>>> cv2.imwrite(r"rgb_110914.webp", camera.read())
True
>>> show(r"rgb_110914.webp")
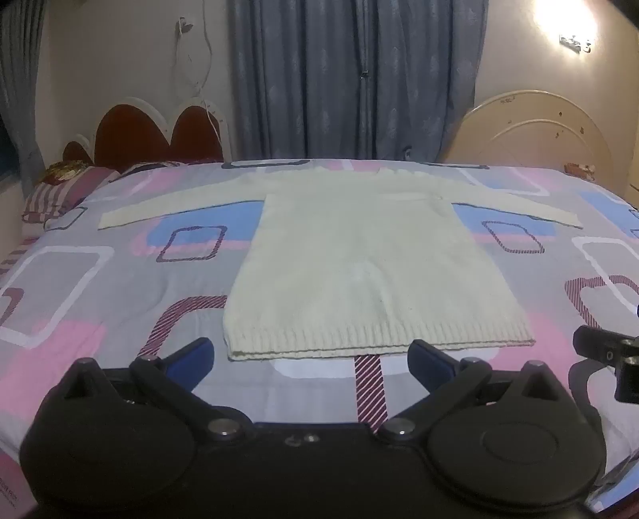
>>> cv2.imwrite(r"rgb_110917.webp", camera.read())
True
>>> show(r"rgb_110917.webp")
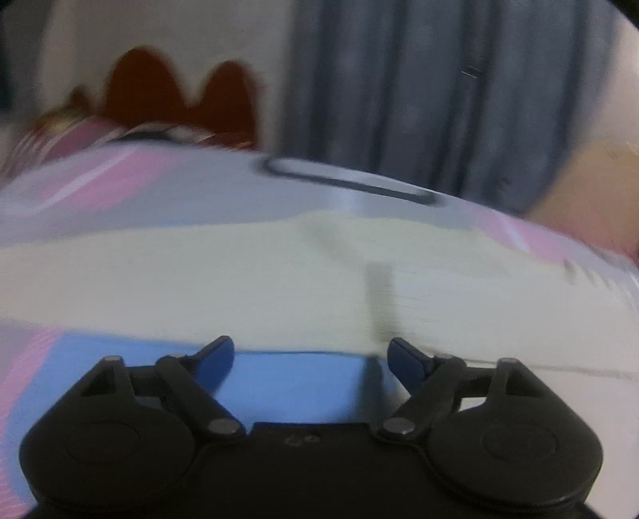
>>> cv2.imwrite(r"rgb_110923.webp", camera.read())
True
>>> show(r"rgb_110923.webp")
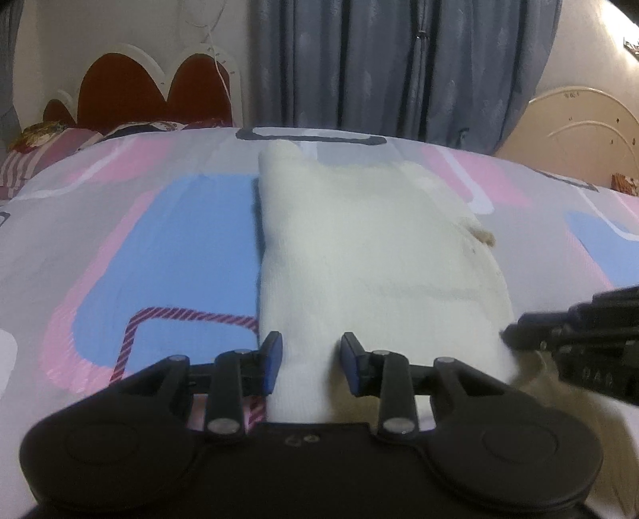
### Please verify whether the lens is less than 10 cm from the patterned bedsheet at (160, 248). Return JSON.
{"answer": false}

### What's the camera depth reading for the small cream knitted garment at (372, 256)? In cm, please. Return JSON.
{"answer_cm": 19.0}

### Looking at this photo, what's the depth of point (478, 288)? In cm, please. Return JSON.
{"answer_cm": 18.9}

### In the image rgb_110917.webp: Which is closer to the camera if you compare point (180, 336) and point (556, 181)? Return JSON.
{"answer": "point (180, 336)"}

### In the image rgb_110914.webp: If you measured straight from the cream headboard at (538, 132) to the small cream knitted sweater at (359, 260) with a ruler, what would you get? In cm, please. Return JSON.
{"answer_cm": 191.9}

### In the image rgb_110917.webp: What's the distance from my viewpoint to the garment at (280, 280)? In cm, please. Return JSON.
{"answer_cm": 20.4}

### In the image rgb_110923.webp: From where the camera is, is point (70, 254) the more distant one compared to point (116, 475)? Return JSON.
{"answer": true}

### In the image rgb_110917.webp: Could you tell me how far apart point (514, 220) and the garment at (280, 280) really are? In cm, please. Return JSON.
{"answer_cm": 36.3}

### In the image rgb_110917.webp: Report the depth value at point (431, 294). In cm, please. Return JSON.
{"answer_cm": 20.9}

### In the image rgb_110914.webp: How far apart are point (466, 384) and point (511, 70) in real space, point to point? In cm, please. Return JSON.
{"answer_cm": 202.6}

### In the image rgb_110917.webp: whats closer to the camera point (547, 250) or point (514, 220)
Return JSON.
{"answer": "point (547, 250)"}

